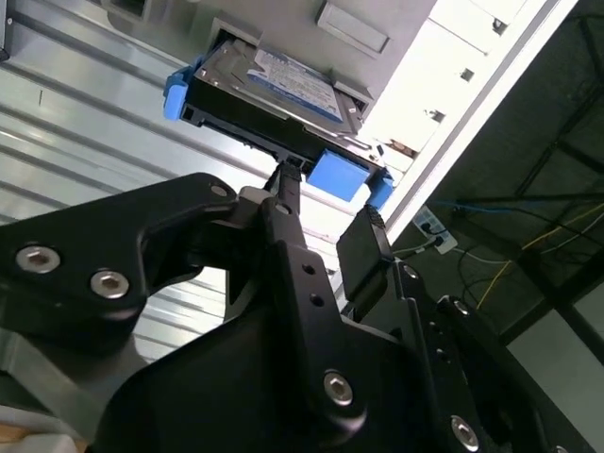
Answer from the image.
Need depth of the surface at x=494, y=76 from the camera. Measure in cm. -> 31.6 centimetres
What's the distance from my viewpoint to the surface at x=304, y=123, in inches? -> 7.0 inches
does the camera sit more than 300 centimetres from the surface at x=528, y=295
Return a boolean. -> False
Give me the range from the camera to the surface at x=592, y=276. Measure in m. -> 1.275 metres
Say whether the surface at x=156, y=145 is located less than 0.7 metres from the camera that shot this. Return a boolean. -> True
